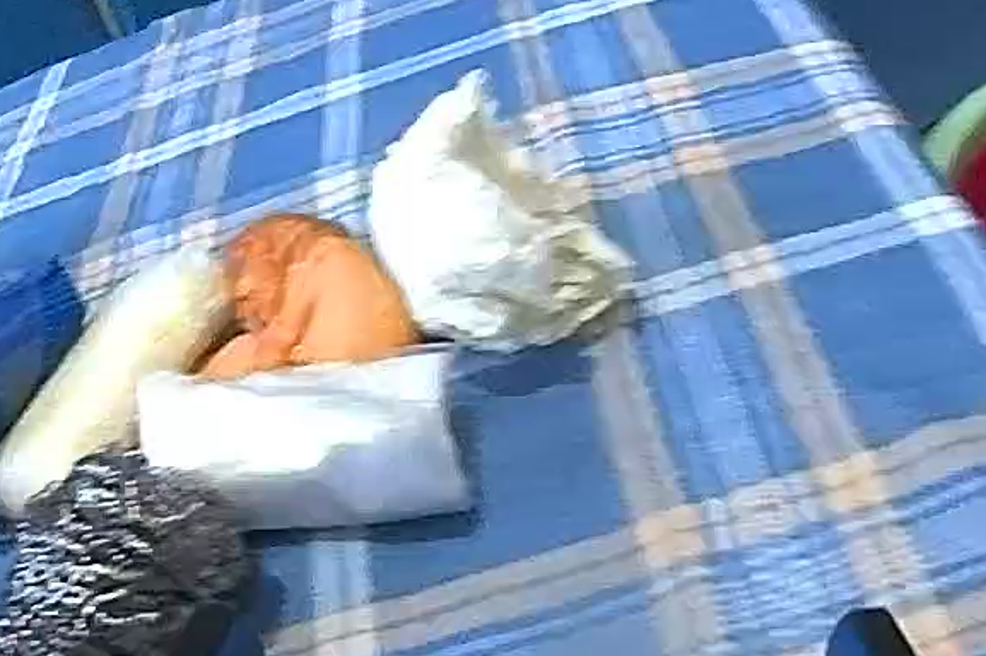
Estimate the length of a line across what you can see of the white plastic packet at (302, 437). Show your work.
Actual size ≈ 3.3 cm
Opposite edges: (296, 368), (310, 526)
Apparent size = √((310 − 296)² + (526 − 368)²) = 159 px
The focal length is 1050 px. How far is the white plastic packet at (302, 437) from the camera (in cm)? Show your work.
Depth = focal length × actual size / apparent size = 1050 × 3.3 / 159 = 21.8 cm
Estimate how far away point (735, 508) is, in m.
0.20
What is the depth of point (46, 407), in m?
0.24
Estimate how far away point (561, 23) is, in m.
0.35
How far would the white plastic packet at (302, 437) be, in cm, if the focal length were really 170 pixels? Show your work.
Depth = focal length × actual size / apparent size = 170 × 3.3 / 159 = 3.5 cm
